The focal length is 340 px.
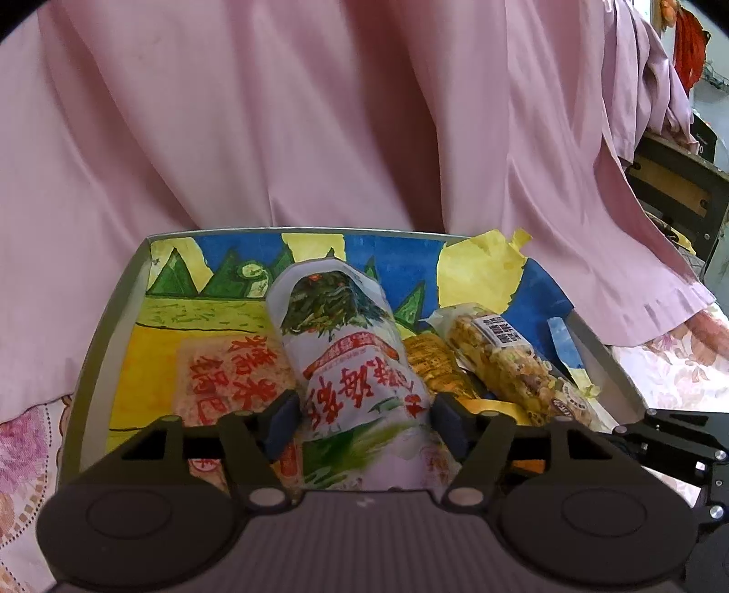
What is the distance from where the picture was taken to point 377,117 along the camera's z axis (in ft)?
0.965

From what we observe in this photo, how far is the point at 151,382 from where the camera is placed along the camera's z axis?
0.579 feet

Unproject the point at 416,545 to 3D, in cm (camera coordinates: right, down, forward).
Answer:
(0.9, 3.9, 4.8)

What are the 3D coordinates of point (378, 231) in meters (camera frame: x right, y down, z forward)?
(0.012, -0.077, 0.298)

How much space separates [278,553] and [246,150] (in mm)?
260

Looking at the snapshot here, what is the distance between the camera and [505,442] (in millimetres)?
77

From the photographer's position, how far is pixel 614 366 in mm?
206

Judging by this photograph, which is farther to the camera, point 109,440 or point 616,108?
point 616,108

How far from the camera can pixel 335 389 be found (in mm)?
133

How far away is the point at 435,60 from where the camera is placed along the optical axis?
0.209 meters

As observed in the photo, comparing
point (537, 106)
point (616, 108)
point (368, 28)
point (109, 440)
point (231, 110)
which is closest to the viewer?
point (109, 440)

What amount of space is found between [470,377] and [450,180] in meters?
0.177

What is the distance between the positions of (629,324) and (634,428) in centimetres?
23.3

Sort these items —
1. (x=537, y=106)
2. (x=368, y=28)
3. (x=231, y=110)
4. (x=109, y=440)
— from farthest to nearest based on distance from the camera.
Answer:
1. (x=537, y=106)
2. (x=368, y=28)
3. (x=231, y=110)
4. (x=109, y=440)

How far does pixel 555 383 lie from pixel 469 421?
12.2 cm

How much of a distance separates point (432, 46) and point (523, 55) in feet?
0.522

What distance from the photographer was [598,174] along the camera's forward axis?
14.03 inches

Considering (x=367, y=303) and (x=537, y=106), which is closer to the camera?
(x=367, y=303)

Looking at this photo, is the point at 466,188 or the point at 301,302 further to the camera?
the point at 466,188

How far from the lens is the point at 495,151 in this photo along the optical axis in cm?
28.7

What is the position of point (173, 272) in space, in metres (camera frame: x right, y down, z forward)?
(-0.158, -0.037, 0.244)

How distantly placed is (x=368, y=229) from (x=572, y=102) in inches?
12.72

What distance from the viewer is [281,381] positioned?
174 millimetres
